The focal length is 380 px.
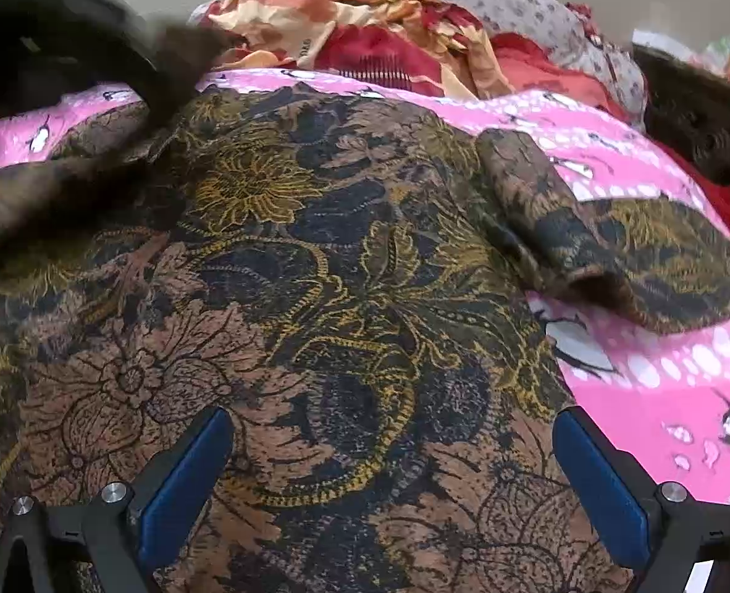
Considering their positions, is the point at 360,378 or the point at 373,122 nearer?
the point at 360,378

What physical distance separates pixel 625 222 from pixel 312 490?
0.29 metres

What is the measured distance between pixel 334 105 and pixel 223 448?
29.2 cm

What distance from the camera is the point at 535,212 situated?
18.3 centimetres

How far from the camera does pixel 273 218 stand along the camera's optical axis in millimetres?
215

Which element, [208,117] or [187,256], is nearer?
[187,256]

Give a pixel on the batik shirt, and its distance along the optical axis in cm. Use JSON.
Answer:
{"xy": [285, 333], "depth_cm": 16.2}

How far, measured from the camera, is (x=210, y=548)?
95 millimetres

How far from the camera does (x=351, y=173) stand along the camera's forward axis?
248 mm

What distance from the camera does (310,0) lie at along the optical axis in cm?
61.0

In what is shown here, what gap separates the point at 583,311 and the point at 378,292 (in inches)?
4.88

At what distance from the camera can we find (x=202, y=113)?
11.17 inches

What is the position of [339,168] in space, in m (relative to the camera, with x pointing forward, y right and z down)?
(0.250, -0.018, -0.087)

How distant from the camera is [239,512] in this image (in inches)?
4.21

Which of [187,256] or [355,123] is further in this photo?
[355,123]

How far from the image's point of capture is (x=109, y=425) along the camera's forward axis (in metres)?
0.12

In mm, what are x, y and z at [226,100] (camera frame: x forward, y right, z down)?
(297, -128, -176)

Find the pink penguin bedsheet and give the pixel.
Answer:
(724, 407)

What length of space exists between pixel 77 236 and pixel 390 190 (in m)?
0.22
